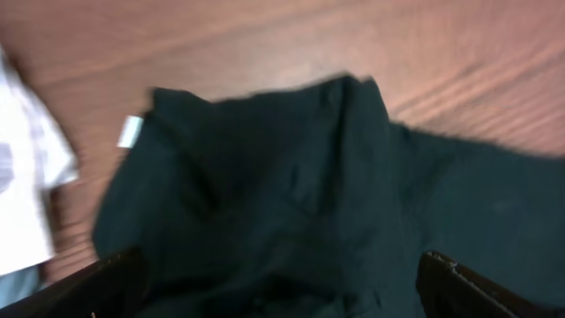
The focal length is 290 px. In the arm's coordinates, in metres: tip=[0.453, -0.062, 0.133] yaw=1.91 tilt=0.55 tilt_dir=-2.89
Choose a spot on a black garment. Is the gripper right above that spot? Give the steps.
Black garment: pixel (283, 199)
Where the gripper would land: (272, 218)
Gap right in the picture ≈ 0.008 m
Gap up in the picture ≈ 0.015 m
Picture right, in the arm's axes = (cos(yaw), sin(yaw)) = (cos(1.91), sin(1.91)) = (-0.333, 0.943)
Picture up, in the arm's axes = (-sin(yaw), cos(yaw)) = (-0.943, -0.333)
Move = gap right × picture right + gap up × picture up = 0.008 × (-0.333, 0.943) + 0.015 × (-0.943, -0.333) = (-0.017, 0.003) m
New position = tip + move = (0.453, -0.062) + (-0.017, 0.003) = (0.436, -0.059) m
Distance to move = √((-0.017)² + 0.003²) = 0.017 m
Lined up (within 0.02 m)? 0.017 < 0.02, so yes
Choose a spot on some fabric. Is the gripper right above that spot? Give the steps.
Fabric: pixel (38, 160)
Where the gripper would land: (272, 218)
Gap right in the picture ≈ -0.166 m
Gap up in the picture ≈ 0.041 m
Picture right, in the arm's axes = (cos(yaw), sin(yaw)) = (cos(1.91), sin(1.91)) = (-0.333, 0.943)
Picture up, in the arm's axes = (-sin(yaw), cos(yaw)) = (-0.943, -0.333)
Move = gap right × picture right + gap up × picture up = -0.166 × (-0.333, 0.943) + 0.041 × (-0.943, -0.333) = (0.017, -0.170) m
New position = tip + move = (0.453, -0.062) + (0.017, -0.170) = (0.470, -0.232) m
Distance to move = √(0.017² + (-0.170)²) = 0.171 m
Lined up (within 0.02 m)? 0.171 ≥ 0.02, so no
